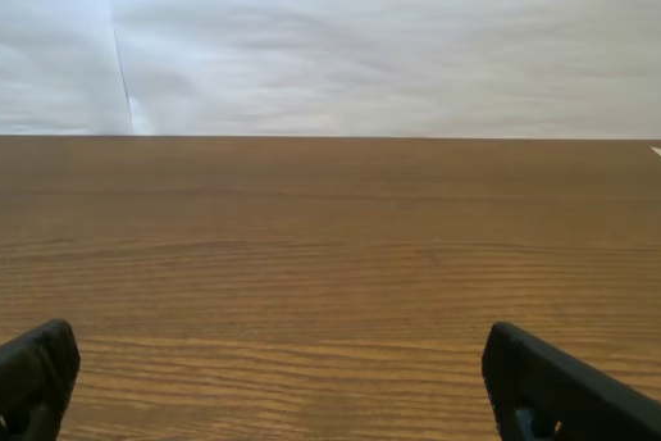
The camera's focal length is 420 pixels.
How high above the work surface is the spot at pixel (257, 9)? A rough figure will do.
It's 17 centimetres up.
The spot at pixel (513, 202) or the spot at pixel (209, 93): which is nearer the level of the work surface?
The spot at pixel (513, 202) is lower.
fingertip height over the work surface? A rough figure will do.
The tips are 17 centimetres up.
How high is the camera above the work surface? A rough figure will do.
It's 25 centimetres up.
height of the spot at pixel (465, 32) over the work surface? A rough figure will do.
It's 15 centimetres up.
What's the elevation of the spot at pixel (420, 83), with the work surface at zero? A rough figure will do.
Its height is 8 centimetres.
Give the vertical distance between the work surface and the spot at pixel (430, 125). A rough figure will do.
It's 2 centimetres up.
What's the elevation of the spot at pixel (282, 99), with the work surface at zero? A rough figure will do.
Its height is 6 centimetres.
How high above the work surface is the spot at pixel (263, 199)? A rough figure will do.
It's 0 centimetres up.
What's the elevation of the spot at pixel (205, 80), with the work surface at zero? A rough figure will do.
Its height is 8 centimetres.
